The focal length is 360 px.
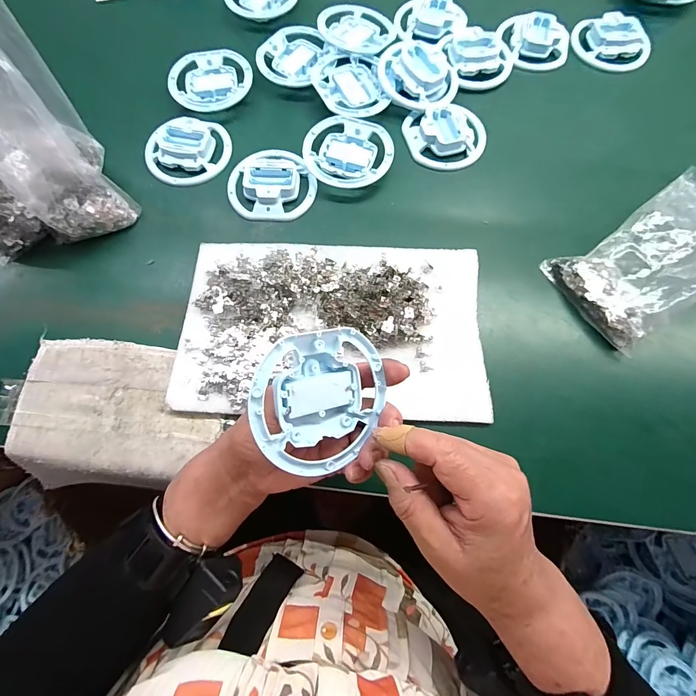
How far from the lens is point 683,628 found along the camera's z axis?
23.15 inches

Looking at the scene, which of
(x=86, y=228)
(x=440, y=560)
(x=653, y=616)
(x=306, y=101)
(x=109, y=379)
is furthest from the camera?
(x=653, y=616)

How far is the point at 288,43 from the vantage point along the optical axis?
496mm

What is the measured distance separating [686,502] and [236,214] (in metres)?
0.545

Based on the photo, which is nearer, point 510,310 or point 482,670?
point 482,670

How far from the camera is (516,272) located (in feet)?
1.363

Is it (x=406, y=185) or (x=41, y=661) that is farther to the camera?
(x=406, y=185)

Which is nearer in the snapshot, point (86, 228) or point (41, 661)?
point (41, 661)

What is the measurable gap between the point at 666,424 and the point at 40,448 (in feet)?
2.000

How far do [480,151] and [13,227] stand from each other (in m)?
0.557

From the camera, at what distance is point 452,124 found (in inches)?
18.00

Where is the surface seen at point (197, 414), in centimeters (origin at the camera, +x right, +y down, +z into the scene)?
(-14.7, 6.5, 35.1)

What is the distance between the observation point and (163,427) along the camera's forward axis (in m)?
0.347

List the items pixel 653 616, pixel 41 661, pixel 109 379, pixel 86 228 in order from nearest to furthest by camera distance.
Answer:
pixel 41 661, pixel 109 379, pixel 86 228, pixel 653 616

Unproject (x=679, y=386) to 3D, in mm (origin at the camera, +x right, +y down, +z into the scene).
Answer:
(327, 38, 373)

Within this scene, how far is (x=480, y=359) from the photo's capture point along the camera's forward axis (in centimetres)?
37.5

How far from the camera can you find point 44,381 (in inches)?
14.12

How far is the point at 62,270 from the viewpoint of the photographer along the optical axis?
40.9 centimetres

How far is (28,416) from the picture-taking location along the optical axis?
35.1 cm

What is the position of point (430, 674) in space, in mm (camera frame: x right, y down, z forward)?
(68, 271, 311)

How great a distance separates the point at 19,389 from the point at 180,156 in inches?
12.30

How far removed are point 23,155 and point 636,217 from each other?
637 mm

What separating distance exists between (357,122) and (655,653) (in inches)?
32.89
